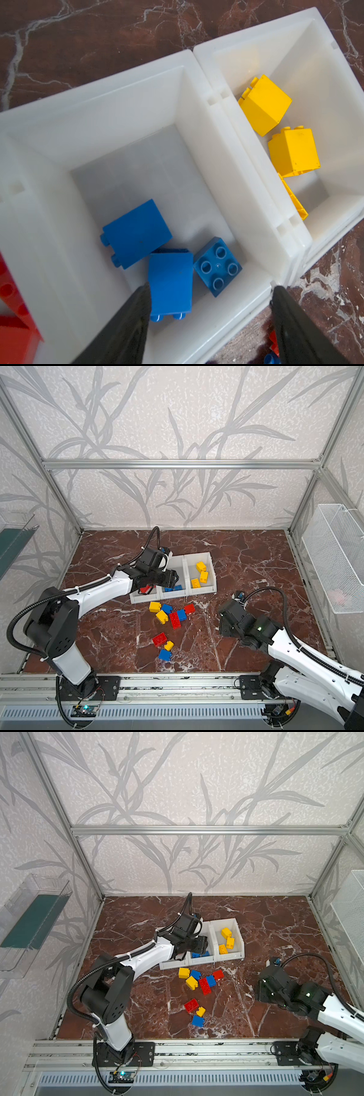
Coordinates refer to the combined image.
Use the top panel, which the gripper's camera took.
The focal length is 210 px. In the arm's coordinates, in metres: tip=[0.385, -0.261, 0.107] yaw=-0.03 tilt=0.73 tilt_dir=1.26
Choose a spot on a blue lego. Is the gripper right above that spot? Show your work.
Blue lego: pixel (171, 284)
Spot straight below the gripper: (189, 274)
Error right in the picture ≈ -0.013 m
Error up in the picture ≈ -0.005 m
Picture right, in the arm's axes = (cos(yaw), sin(yaw)) = (cos(-0.03), sin(-0.03)) = (1.000, -0.030)
Picture up, in the arm's axes = (-sin(yaw), cos(yaw)) = (0.030, 1.000)
Move = error right · picture right + error up · picture up = -0.013 · (1.000, -0.030) + (-0.005) · (0.030, 1.000) = (-0.013, -0.005) m
Target = tip + move = (0.385, -0.261) + (-0.013, -0.005) = (0.372, -0.266) m
Length of the move = √((-0.013)² + (-0.005)²) = 0.014 m
Lined up (within 0.02 m)? 0.014 < 0.02, so yes
